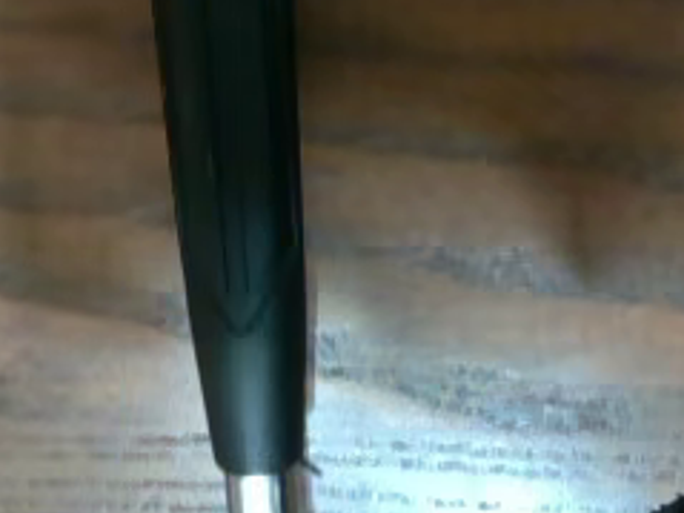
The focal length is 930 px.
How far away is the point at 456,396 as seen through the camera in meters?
0.129

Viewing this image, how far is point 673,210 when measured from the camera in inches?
4.75

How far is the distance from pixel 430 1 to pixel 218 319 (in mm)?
48

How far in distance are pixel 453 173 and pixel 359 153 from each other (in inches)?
0.49

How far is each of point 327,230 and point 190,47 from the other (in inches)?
1.23

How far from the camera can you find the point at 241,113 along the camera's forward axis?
108 millimetres

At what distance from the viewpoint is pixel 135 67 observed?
0.118m

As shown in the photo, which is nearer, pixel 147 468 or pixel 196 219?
pixel 196 219

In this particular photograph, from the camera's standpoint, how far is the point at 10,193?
12.4 centimetres

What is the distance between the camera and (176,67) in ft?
0.356

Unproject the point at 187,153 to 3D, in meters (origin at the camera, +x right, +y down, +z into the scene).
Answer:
(-0.019, -0.012, 0.111)

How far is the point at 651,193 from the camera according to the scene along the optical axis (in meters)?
0.120

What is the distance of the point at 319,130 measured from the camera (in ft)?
0.392

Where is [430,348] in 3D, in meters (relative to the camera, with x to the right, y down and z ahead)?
(0.012, 0.012, 0.127)

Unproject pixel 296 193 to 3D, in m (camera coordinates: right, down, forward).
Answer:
(-0.006, -0.008, 0.114)

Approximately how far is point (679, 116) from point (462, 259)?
0.107ft

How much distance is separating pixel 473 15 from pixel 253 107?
0.099 ft

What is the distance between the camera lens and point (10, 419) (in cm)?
13.4
